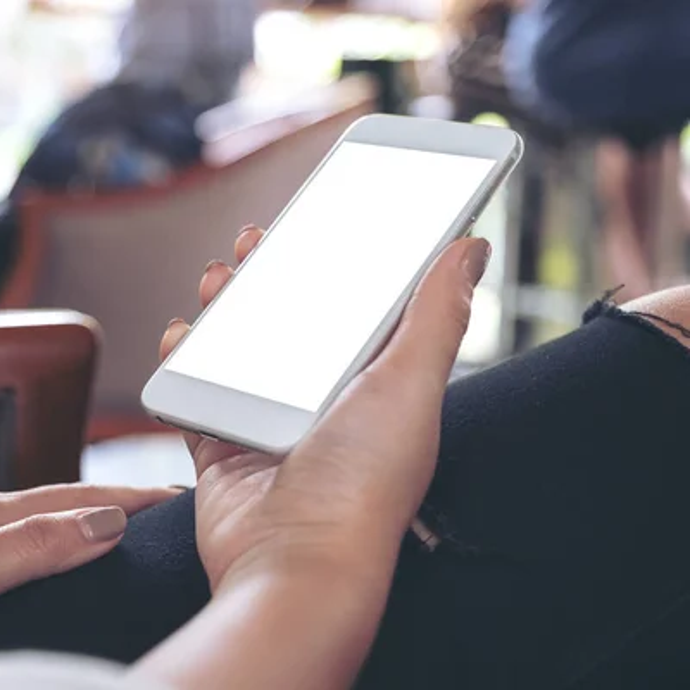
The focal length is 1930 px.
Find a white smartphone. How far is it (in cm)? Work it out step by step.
Position in the image: (328, 278)
Edges: (190, 430), (470, 126)
Span in the image = sqrt((470 - 190)^2 + (430 - 126)^2) = 413 px
Actual span: about 11.8 cm
Depth = focal length * actual span / span in the image = 1930 * 11.8 / 413 = 55.1 cm
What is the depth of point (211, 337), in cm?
56.4
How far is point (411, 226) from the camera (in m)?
0.543
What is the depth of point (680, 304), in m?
0.516
